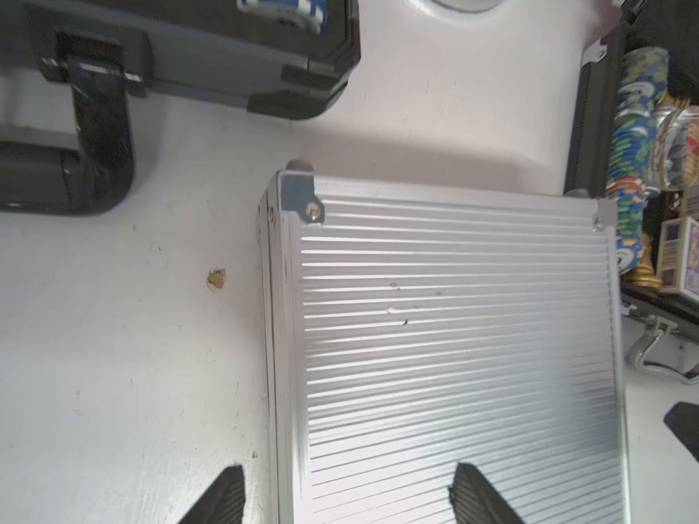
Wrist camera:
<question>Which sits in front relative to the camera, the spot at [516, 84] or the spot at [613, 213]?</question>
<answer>I'd say the spot at [613, 213].</answer>
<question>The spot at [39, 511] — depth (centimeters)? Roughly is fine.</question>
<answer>The depth is 13 cm.</answer>
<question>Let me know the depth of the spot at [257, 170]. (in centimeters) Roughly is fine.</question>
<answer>19 cm or so.</answer>
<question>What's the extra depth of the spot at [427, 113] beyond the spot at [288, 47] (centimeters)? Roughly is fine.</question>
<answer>Just about 10 cm.</answer>
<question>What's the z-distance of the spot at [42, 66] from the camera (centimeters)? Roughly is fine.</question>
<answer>It's roughly 12 cm from the lens.</answer>
